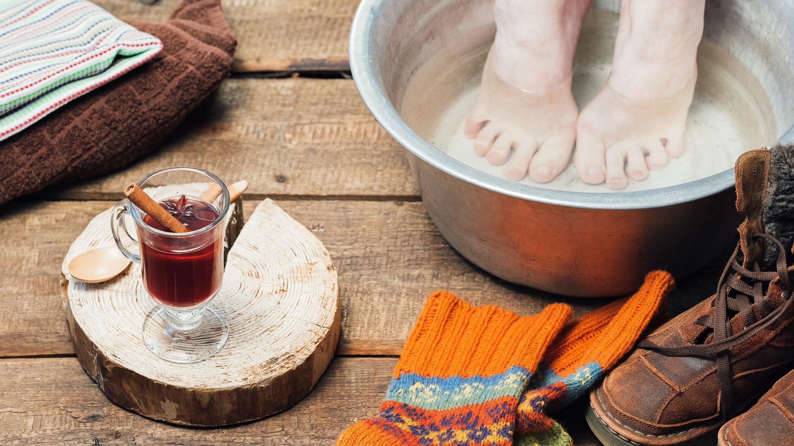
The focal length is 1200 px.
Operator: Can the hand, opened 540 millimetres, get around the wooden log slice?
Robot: Yes.
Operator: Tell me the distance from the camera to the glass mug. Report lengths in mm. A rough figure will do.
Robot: Its depth is about 902 millimetres.
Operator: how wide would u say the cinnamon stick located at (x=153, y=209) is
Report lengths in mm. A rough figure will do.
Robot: I'd say 11 millimetres.
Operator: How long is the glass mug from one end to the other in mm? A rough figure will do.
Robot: Around 151 millimetres long.
